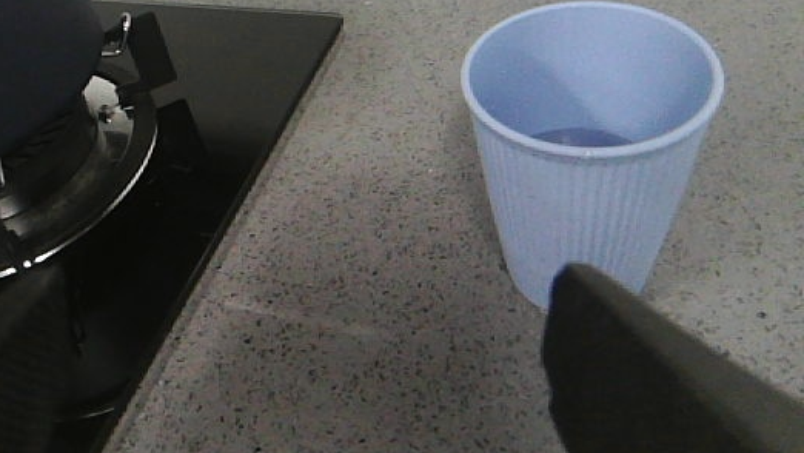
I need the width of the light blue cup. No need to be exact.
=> 73 mm
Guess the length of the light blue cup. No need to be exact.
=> 113 mm
